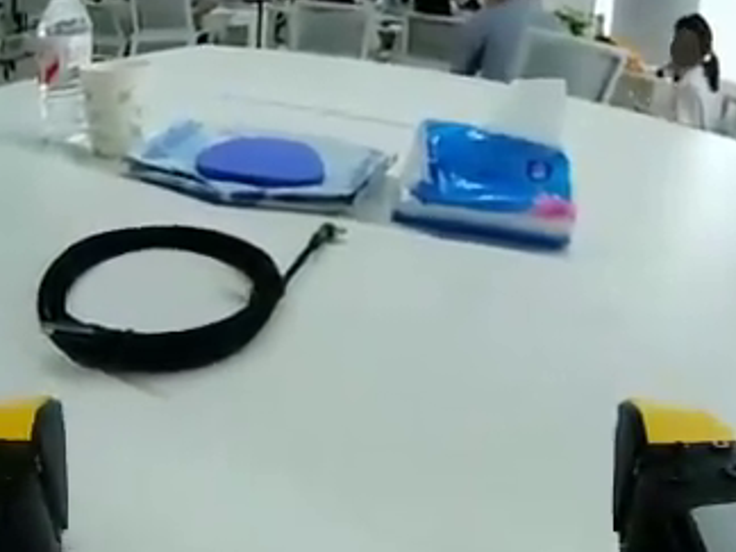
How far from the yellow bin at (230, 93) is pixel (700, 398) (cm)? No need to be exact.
I can't see the yellow bin here.

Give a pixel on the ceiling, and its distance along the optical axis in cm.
I'd need a view that shows the ceiling, and this one doesn't.

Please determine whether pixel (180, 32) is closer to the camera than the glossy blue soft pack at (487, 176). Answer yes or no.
No

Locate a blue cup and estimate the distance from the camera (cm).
No blue cup in view, so I can't say.

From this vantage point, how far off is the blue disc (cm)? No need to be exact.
About 38cm

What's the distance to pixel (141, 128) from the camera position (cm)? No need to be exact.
About 41cm

